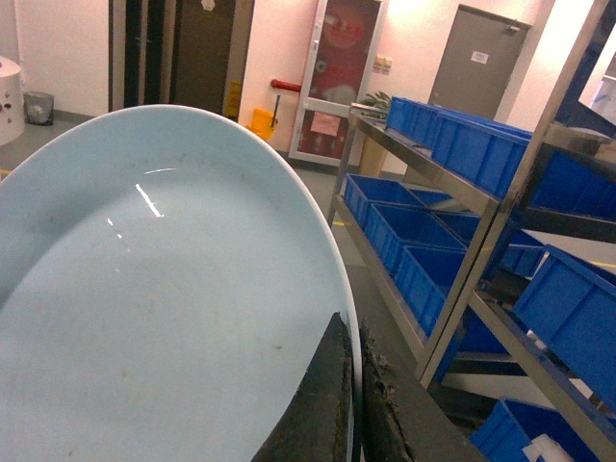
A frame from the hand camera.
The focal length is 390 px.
- How much farther away does the surface at column 592, row 53 sit than the surface at column 52, row 282? Give it in cm. Answer in JSON.
- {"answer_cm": 61.4}
- Along the viewing direction, how far away is the surface at column 16, row 173? Give it in cm. Answer in JSON.
- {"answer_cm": 13.9}
- Under 5 centimeters from the camera, the surface at column 257, row 187? Answer in JSON.
- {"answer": false}
- The surface at column 520, row 446 or the surface at column 233, row 192: which one is nearer the camera? Answer in JSON.
- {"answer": "surface at column 233, row 192"}
- Taking 30 centimeters as the threshold, is the surface at column 196, row 192 beyond it from the camera? Answer in JSON.
- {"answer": false}
- How much distance lies between the surface at column 16, row 173 and the surface at column 592, row 53, point to point? Give it in cm. Answer in JSON.
- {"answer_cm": 97.0}
- Kindly provide the distance between the surface at column 233, row 192 and the surface at column 52, row 282. Give it in cm. Answer in JSON.
- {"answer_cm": 8.1}
